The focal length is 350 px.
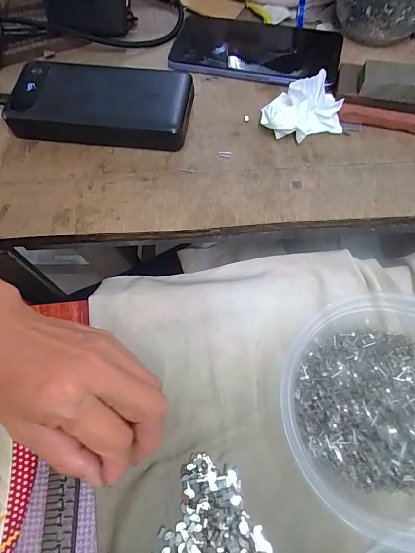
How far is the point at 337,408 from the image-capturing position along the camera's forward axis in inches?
9.00

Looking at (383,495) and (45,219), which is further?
(45,219)

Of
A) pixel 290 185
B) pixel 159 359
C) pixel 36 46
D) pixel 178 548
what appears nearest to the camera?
pixel 178 548

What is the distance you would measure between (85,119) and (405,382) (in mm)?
308

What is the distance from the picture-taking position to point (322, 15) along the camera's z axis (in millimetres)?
358

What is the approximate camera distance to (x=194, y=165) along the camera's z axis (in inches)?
11.75

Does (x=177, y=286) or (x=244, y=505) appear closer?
(x=244, y=505)

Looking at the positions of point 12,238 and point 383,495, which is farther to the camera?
point 12,238

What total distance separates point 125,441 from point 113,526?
81 mm

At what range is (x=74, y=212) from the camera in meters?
0.284

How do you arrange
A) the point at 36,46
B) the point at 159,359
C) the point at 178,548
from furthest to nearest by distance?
the point at 36,46 > the point at 159,359 > the point at 178,548

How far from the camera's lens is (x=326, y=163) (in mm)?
297

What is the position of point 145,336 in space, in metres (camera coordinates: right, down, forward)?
(-0.048, 0.046, 0.270)

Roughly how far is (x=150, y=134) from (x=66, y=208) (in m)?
0.093

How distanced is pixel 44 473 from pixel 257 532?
0.475 ft

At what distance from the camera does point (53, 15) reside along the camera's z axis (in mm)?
377

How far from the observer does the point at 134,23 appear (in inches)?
14.61

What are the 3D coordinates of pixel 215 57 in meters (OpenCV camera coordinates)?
(0.008, -0.213, 0.341)

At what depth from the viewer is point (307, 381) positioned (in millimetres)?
240

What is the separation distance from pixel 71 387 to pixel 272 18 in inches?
15.40

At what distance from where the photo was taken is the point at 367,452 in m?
0.223

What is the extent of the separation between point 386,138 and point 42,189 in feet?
0.975

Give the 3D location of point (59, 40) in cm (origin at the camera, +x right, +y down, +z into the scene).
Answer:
(-14.8, -23.5, 34.8)
